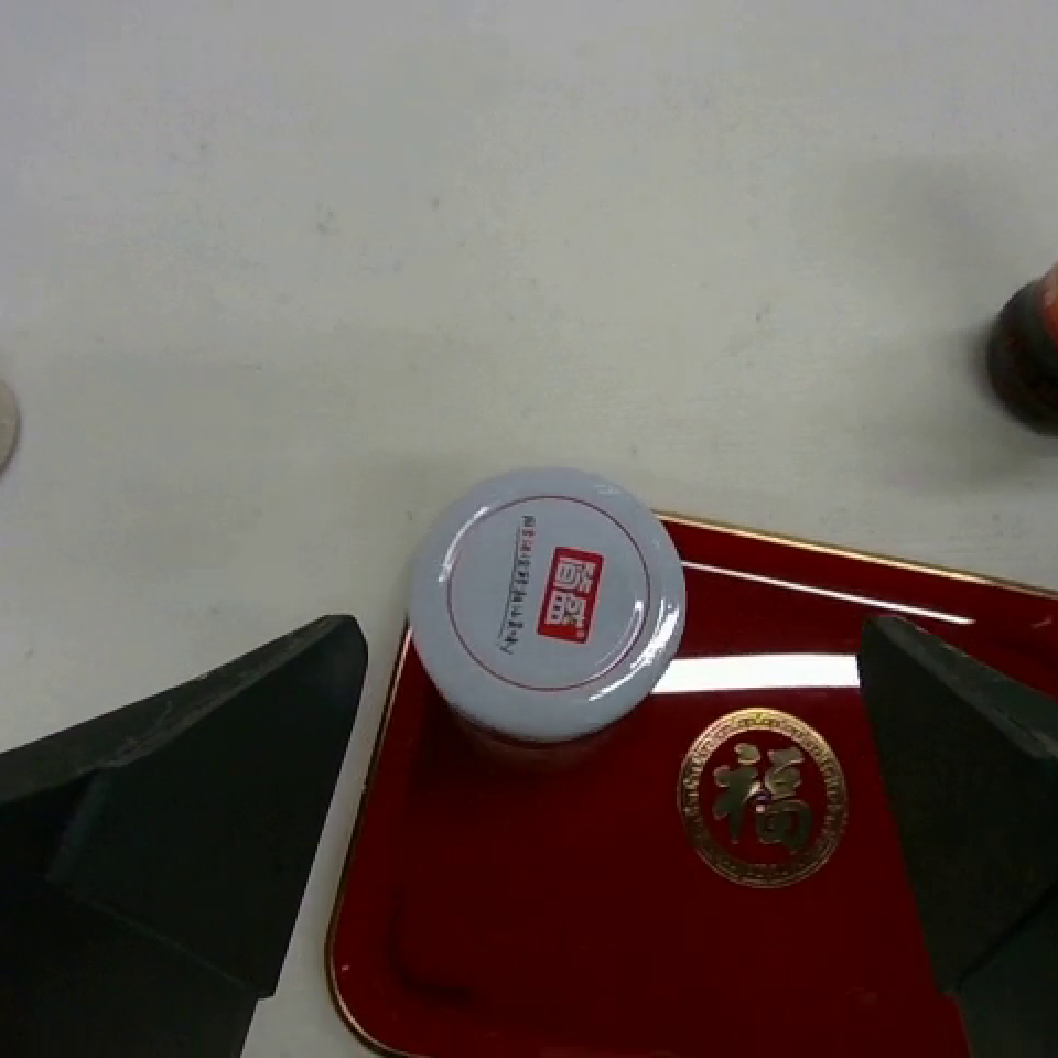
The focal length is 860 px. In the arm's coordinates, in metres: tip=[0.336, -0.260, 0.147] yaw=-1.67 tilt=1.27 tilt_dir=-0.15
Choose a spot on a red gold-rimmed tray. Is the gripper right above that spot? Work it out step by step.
Red gold-rimmed tray: at (691, 893)
Spot straight below the gripper: (584, 682)
Error right in the image ≈ 0.044 m
Error up in the image ≈ -0.043 m
Image right, in the arm's axes = (cos(yaw), sin(yaw)) = (cos(-1.67), sin(-1.67)) = (-0.099, -0.995)
Image up, in the arm's axes = (-sin(yaw), cos(yaw)) = (0.995, -0.099)
Move = error right × image right + error up × image up = 0.044 × (-0.099, -0.995) + (-0.043) × (0.995, -0.099) = (-0.047, -0.040) m
New position = tip + move = (0.336, -0.260) + (-0.047, -0.040) = (0.289, -0.300) m
Length of the move = √((-0.047)² + (-0.040)²) = 0.062 m
Lined up (within 0.02 m)? 0.062 ≥ 0.02, so no
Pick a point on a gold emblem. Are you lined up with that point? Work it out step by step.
Gold emblem: at (761, 776)
Spot straight below the gripper: (584, 682)
Error right in the image ≈ 0.068 m
Error up in the image ≈ -0.007 m
Image right, in the arm's axes = (cos(yaw), sin(yaw)) = (cos(-1.67), sin(-1.67)) = (-0.099, -0.995)
Image up, in the arm's axes = (-sin(yaw), cos(yaw)) = (0.995, -0.099)
Move = error right × image right + error up × image up = 0.068 × (-0.099, -0.995) + (-0.007) × (0.995, -0.099) = (-0.014, -0.067) m
New position = tip + move = (0.336, -0.260) + (-0.014, -0.067) = (0.322, -0.327) m
Length of the move = √((-0.014)² + (-0.067)²) = 0.068 m
Lined up (within 0.02 m)? 0.068 ≥ 0.02, so no
